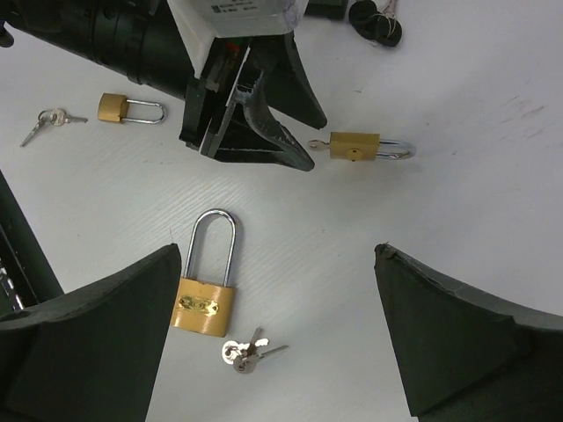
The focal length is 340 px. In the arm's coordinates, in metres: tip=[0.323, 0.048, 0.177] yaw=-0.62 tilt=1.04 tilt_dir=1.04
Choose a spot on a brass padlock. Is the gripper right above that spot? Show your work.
Brass padlock: at (202, 305)
Going straight down, the gripper lands at: (306, 257)
Gap right in the picture ≈ -0.092 m
Gap up in the picture ≈ -0.043 m
Picture right, in the arm's axes = (cos(yaw), sin(yaw)) = (cos(-0.62), sin(-0.62)) = (0.814, -0.581)
Picture up, in the arm's axes = (-sin(yaw), cos(yaw)) = (0.581, 0.814)
Move = gap right * picture right + gap up * picture up = -0.092 * (0.814, -0.581) + (-0.043) * (0.581, 0.814) = (-0.100, 0.018) m
Target = tip + move = (0.323, 0.048) + (-0.100, 0.018) = (0.223, 0.066) m
Length of the move = sqrt((-0.100)^2 + 0.018^2) = 0.102 m
Lined up (within 0.02 m)? 0.102 >= 0.02, so no
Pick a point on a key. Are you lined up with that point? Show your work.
Key: at (62, 118)
Going straight down, the gripper lands at: (306, 257)
Gap right in the picture ≈ -0.269 m
Gap up in the picture ≈ 0.153 m
Picture right, in the arm's axes = (cos(yaw), sin(yaw)) = (cos(-0.62), sin(-0.62)) = (0.814, -0.581)
Picture up, in the arm's axes = (-sin(yaw), cos(yaw)) = (0.581, 0.814)
Move = gap right * picture right + gap up * picture up = -0.269 * (0.814, -0.581) + 0.153 * (0.581, 0.814) = (-0.130, 0.281) m
Target = tip + move = (0.323, 0.048) + (-0.130, 0.281) = (0.193, 0.329) m
Length of the move = sqrt((-0.130)^2 + 0.281^2) = 0.310 m
Lined up (within 0.02 m)? 0.310 >= 0.02, so no
